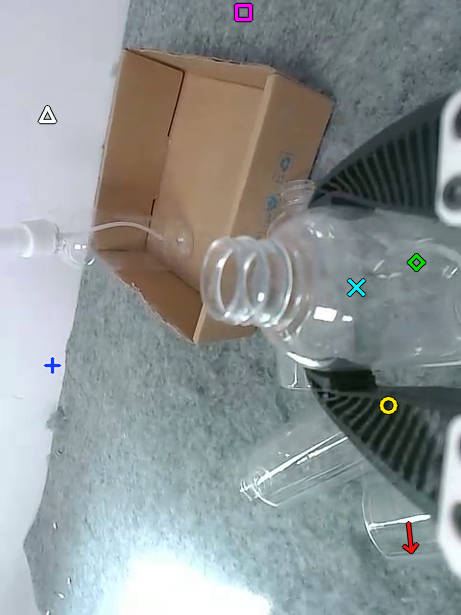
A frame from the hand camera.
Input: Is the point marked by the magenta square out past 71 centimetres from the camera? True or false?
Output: false
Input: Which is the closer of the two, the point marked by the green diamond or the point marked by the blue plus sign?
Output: The point marked by the green diamond, it seems.
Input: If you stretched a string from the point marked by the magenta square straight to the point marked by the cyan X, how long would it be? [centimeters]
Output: I'd say 28.2 centimetres.
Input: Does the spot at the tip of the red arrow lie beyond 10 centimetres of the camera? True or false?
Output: true
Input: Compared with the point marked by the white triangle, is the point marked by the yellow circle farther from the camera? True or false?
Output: false
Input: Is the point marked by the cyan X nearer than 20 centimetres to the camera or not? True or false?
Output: true
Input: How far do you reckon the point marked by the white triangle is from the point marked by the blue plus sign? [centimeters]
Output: They're about 28.6 centimetres apart.
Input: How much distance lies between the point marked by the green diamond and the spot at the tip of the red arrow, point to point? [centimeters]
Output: Straight line: 19.3 centimetres.
